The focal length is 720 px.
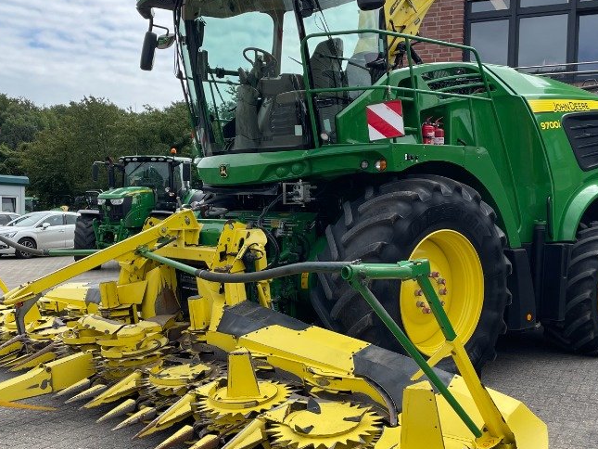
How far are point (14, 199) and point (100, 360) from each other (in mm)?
29103

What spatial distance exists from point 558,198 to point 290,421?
4.17 m

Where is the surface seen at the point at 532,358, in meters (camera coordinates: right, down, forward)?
(2.22, 1.27, 6.80)

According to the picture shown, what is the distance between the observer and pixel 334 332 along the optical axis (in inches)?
165

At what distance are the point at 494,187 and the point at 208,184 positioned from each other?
236 cm

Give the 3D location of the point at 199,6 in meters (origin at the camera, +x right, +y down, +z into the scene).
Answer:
(-0.76, -1.67, 5.65)

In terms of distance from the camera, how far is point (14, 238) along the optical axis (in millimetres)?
19254

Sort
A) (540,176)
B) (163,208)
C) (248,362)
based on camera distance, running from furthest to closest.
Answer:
(163,208) > (540,176) > (248,362)

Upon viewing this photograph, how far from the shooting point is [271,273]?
3072 millimetres

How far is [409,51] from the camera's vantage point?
5.52 m

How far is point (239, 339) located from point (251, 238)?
722mm

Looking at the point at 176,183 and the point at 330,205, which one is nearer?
the point at 330,205

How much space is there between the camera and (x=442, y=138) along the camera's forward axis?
5837mm

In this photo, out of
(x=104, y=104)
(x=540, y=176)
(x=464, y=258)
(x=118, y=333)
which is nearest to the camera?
(x=118, y=333)

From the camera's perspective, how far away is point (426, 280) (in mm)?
2661

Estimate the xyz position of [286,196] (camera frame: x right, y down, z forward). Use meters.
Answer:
(-0.10, -0.21, 5.34)

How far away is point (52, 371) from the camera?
14.4 feet

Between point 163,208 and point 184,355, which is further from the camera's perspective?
point 163,208

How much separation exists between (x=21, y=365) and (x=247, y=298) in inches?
69.3

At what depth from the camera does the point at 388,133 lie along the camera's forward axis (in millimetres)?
5110

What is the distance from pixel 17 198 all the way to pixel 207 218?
91.7 ft

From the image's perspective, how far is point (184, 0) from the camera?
18.6 feet

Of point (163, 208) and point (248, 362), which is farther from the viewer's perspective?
point (163, 208)
